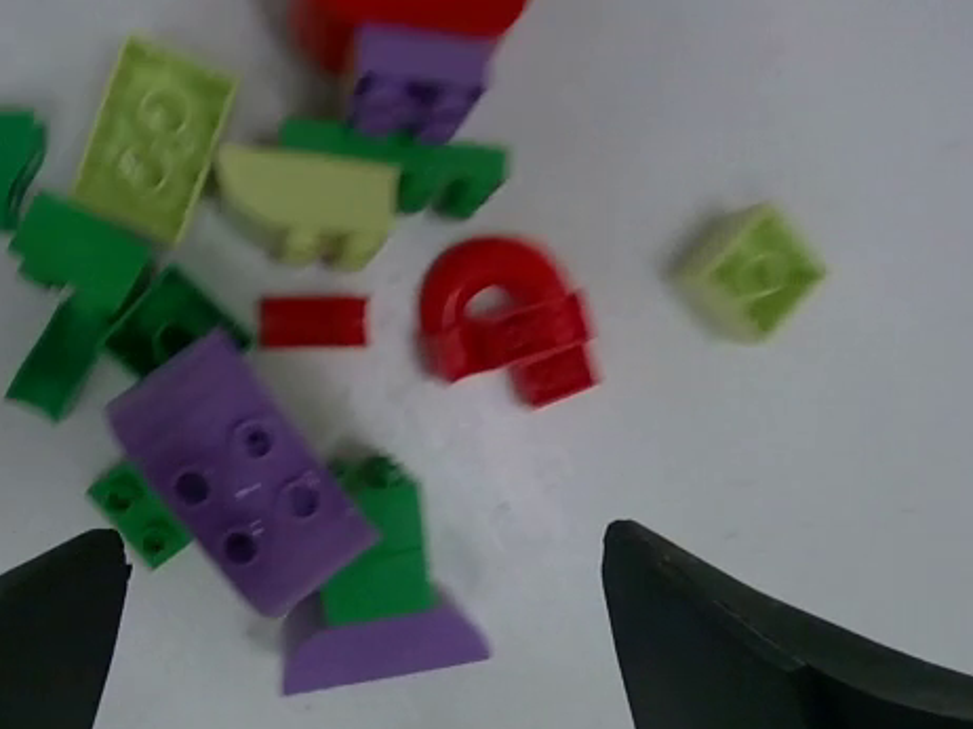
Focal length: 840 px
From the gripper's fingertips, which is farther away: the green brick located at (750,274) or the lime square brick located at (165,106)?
the green brick
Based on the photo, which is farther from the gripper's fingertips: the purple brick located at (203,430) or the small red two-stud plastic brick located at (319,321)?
the small red two-stud plastic brick
